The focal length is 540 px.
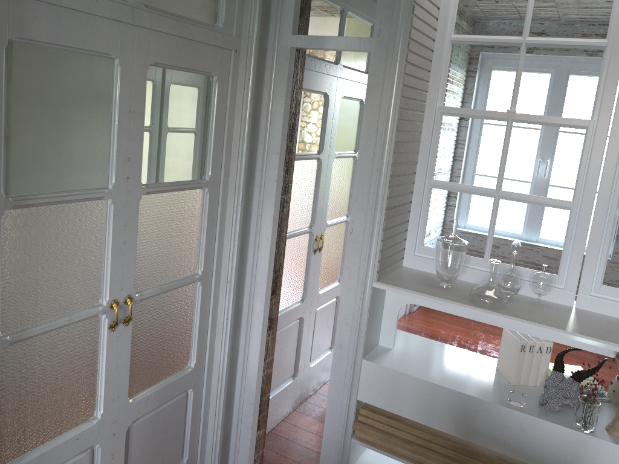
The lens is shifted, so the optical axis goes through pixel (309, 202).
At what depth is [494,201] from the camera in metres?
2.29

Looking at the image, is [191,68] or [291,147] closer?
[191,68]

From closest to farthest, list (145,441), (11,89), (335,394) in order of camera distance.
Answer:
(11,89), (145,441), (335,394)

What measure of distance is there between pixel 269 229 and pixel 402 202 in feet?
2.00

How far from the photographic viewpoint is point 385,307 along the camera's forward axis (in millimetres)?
2418

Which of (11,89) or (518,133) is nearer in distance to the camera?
(11,89)

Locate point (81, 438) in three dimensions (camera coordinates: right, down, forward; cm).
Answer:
(-80, 83, 187)

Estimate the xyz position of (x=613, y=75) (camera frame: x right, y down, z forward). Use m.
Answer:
(1.15, -0.48, 2.03)

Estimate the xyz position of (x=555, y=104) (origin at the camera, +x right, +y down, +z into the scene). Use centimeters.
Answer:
(99, -40, 216)

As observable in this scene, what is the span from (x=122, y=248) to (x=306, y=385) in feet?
6.59

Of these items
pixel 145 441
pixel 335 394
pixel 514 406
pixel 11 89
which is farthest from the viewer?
pixel 335 394

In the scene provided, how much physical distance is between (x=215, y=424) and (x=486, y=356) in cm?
130

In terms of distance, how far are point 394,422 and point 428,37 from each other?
1.64 metres

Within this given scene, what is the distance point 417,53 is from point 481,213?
2.44 ft

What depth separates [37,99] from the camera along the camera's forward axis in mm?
1527

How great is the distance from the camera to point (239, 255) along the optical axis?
8.04 ft

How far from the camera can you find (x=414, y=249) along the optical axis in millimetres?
2478

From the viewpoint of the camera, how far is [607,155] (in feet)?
6.78

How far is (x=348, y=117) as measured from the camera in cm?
338

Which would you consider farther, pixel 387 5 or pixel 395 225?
pixel 395 225

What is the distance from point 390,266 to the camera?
235 cm

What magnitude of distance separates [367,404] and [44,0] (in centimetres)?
197

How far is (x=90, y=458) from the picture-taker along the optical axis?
1.95 metres
